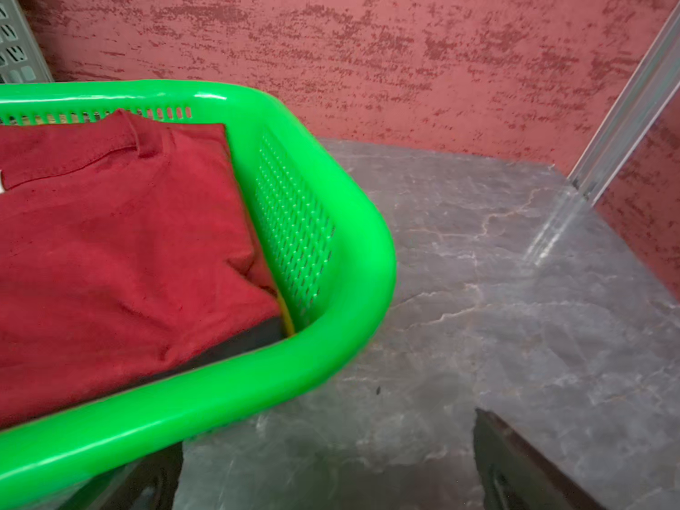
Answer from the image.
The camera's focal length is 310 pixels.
tool tip to the black shirt located at (240, 342) along axis: 36 mm
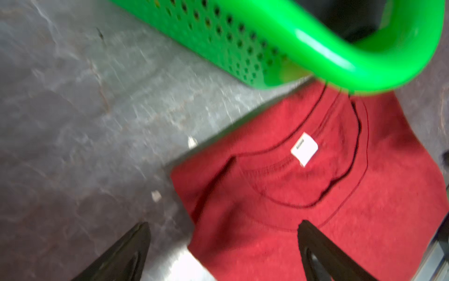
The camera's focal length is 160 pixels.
tool tip to the cloth located at (316, 195) along axis: 51 mm
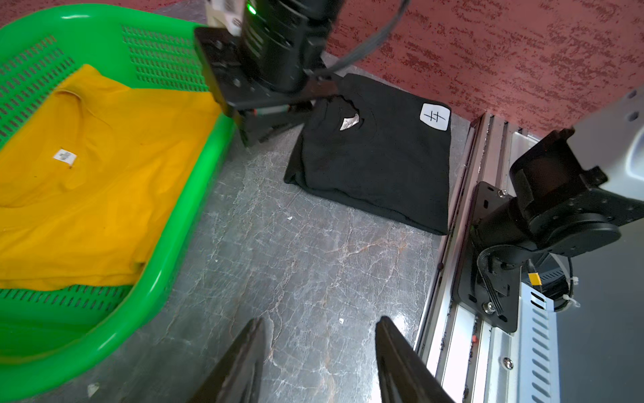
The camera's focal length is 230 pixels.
tool tip to the basket located at (205, 175) along axis: 122 mm
